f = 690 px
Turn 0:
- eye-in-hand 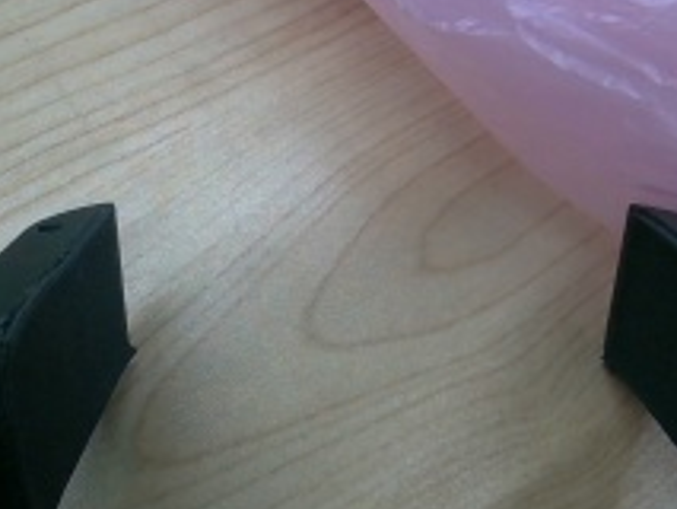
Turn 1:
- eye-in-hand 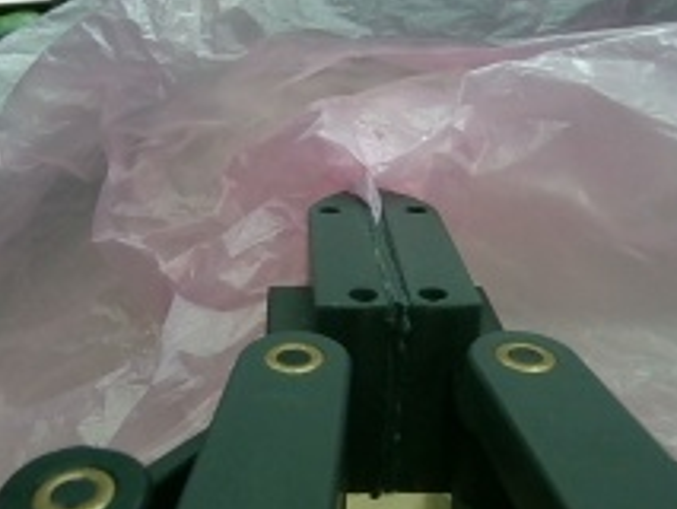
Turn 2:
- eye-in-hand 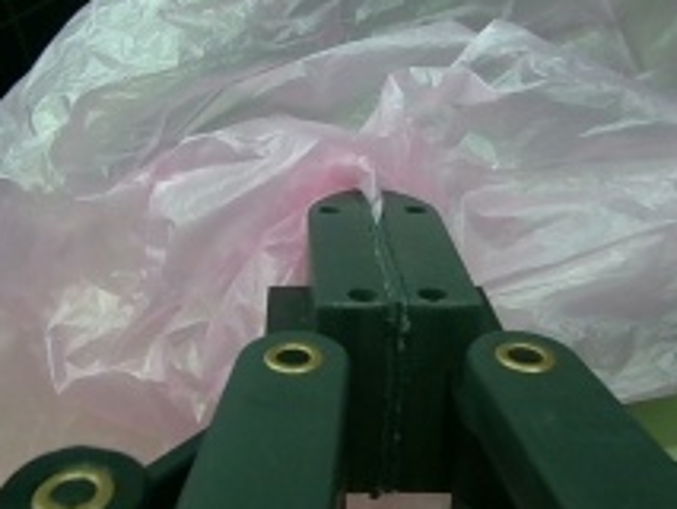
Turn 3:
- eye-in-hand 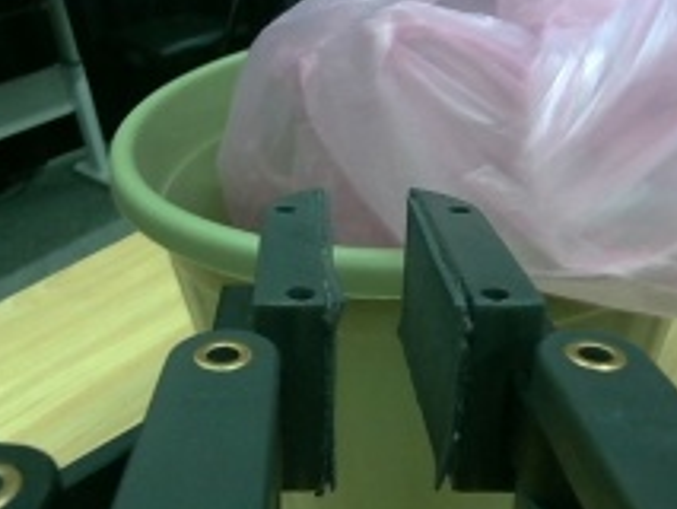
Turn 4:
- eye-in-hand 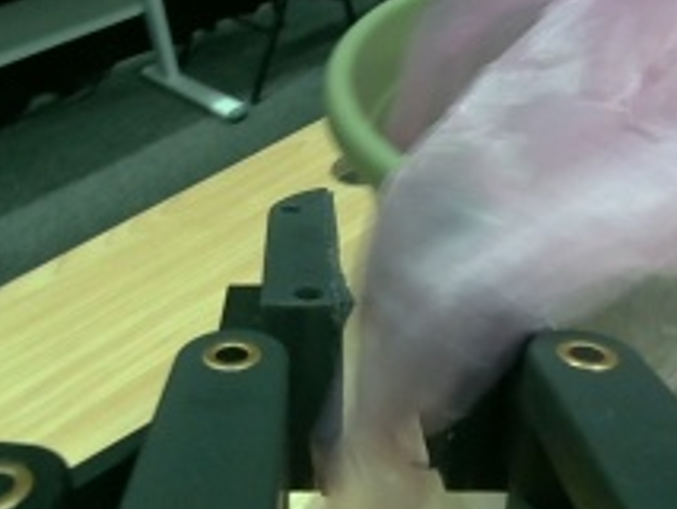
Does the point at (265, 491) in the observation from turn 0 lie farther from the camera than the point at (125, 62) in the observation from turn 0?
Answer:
no
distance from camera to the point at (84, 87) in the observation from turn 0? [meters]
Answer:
0.127m
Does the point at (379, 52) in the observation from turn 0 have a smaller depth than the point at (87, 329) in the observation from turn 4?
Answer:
yes
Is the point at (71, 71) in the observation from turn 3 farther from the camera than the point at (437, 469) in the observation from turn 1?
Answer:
yes
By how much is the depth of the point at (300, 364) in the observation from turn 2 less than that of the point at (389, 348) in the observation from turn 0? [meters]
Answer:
0.028m
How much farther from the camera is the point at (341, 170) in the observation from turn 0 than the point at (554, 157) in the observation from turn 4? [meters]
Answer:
0.023m
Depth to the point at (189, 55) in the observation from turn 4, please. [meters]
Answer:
2.332m
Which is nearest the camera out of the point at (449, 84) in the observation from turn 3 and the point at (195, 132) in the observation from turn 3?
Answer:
the point at (449, 84) in the observation from turn 3
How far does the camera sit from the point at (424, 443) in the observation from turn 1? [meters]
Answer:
0.090m
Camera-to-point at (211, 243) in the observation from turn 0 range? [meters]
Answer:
0.114m
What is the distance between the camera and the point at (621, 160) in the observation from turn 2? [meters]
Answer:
0.164m
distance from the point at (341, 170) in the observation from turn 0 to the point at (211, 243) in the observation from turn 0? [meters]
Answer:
0.026m
